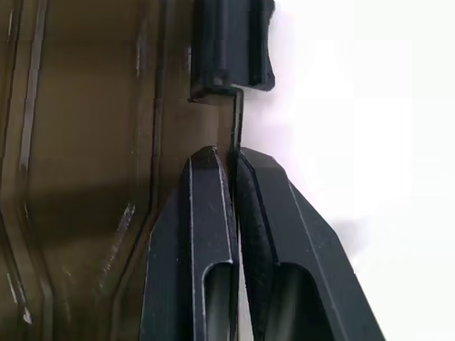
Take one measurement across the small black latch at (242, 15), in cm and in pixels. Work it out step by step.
True span ≈ 2.4 cm
Opposite edges: (194, 15), (271, 15)
Span in the image = 271 − 194 = 77 px
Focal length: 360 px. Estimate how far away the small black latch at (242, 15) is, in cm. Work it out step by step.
Distance from the camera = focal length × true span / span in the image = 360 × 2.4 / 77 = 11.2 cm
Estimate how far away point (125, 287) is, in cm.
9.2
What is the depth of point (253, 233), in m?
0.068
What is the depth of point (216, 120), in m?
0.108
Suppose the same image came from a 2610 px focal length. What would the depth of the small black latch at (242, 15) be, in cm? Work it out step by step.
Distance from the camera = focal length × true span / span in the image = 2610 × 2.4 / 77 = 81.4 cm
